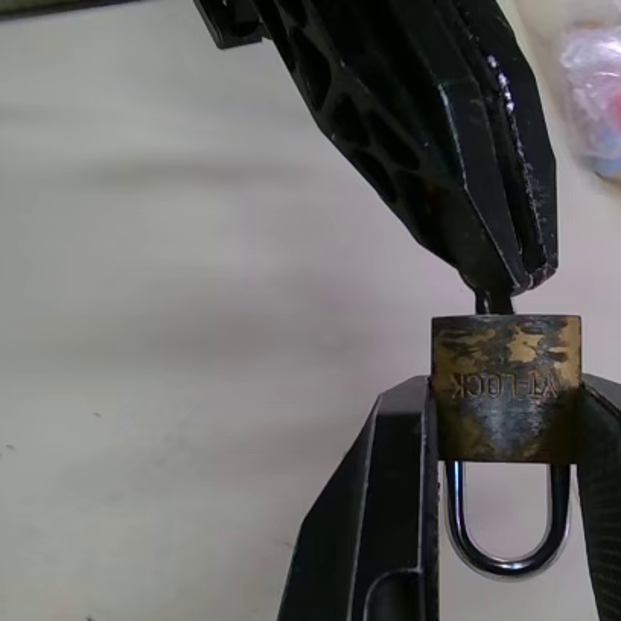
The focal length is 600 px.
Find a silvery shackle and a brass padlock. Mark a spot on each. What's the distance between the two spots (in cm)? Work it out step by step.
Silvery shackle: pixel (510, 565), depth: about 10.4 cm
Brass padlock: pixel (509, 390), depth: about 9.6 cm
Gap across the image: about 3.1 cm
Depth gap = 10.4 - 9.6 = 0.8 cm
Straight-line distance = sqrt(gap across the image^2 + depth gap^2) = sqrt(3.1^2 + 0.8^2) = 3.2 cm
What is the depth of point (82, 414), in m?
0.17
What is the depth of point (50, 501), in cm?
15.9
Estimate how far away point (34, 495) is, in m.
0.16
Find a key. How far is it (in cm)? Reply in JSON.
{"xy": [495, 302], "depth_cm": 10.9}
